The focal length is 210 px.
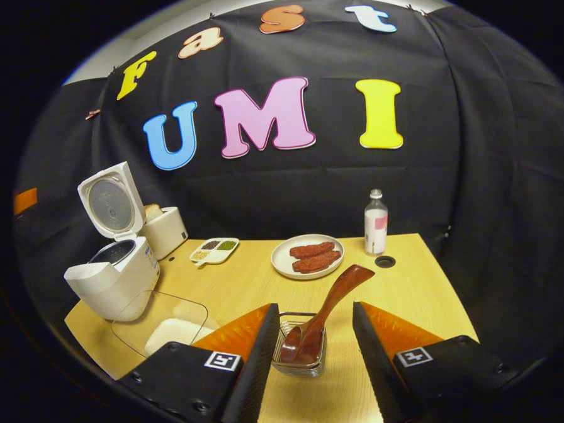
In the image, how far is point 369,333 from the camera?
8.5 centimetres

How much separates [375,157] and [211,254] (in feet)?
2.216

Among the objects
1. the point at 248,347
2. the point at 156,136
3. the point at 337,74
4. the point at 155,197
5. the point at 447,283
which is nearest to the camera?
the point at 248,347

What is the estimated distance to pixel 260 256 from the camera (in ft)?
2.000

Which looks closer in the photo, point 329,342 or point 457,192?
point 329,342

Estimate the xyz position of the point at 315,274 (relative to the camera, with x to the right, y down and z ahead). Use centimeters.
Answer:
(7.5, 16.9, 45.2)

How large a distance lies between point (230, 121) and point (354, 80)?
48.1 centimetres

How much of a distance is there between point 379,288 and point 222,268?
441 mm

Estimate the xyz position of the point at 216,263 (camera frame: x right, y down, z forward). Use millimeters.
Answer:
(-211, 183, 603)

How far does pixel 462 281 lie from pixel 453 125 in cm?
70.4

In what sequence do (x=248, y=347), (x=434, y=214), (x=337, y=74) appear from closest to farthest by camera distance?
(x=248, y=347)
(x=337, y=74)
(x=434, y=214)

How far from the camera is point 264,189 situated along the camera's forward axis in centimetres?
76.2

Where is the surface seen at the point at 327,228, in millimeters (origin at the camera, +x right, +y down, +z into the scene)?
(173, 76, 766)

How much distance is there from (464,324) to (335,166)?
64.5 cm

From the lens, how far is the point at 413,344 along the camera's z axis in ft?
0.201

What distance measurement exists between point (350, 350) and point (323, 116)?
0.724 metres

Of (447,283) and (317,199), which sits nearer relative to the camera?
(447,283)

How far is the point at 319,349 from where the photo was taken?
0.194 m

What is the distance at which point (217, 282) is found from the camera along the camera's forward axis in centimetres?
51.3

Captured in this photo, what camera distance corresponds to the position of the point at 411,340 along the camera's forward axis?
0.214ft

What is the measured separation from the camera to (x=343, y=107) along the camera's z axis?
582 mm

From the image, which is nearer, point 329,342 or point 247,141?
point 329,342

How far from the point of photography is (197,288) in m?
0.494
